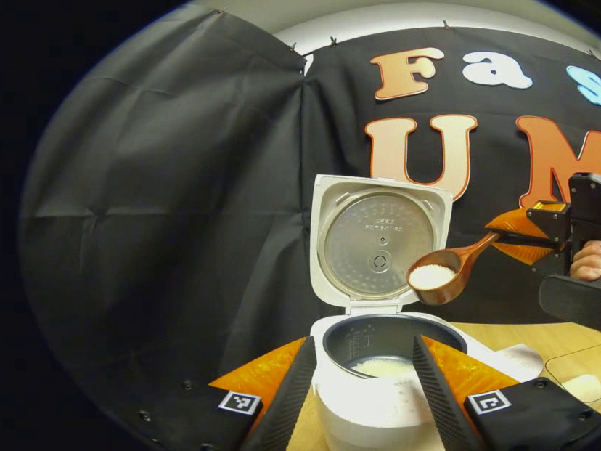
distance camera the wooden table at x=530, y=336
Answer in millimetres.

About 329 millimetres from the camera.

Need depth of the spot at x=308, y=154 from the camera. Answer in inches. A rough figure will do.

Roughly 33 inches.

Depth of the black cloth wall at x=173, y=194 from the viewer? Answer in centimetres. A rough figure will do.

Close to 54 centimetres.

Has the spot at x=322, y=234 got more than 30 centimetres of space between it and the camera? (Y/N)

Y

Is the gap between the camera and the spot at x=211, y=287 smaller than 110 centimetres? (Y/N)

Y

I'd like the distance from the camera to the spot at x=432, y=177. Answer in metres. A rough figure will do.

0.54 metres.

